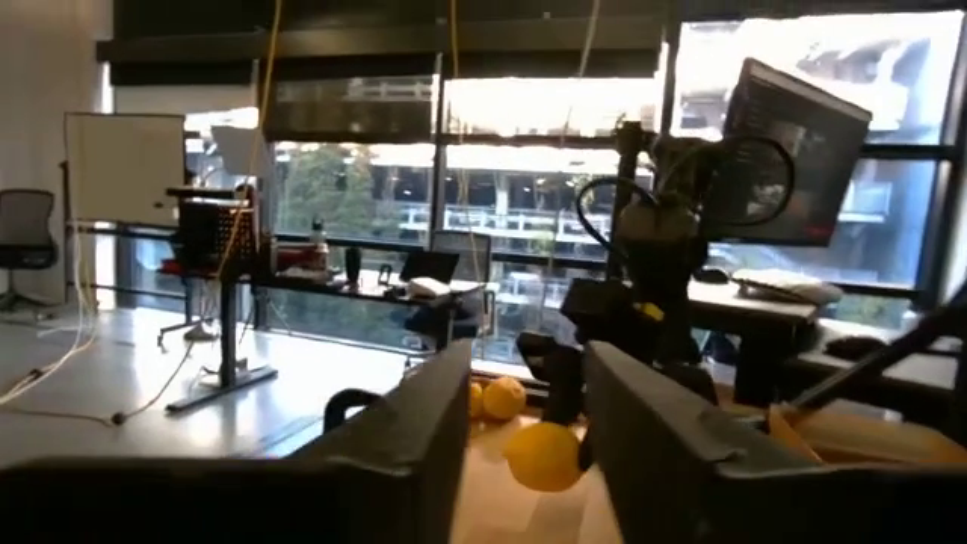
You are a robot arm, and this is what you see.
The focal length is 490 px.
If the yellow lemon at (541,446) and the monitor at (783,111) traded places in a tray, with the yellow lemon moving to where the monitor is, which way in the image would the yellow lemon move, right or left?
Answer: Right
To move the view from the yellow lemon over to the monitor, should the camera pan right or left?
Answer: Right
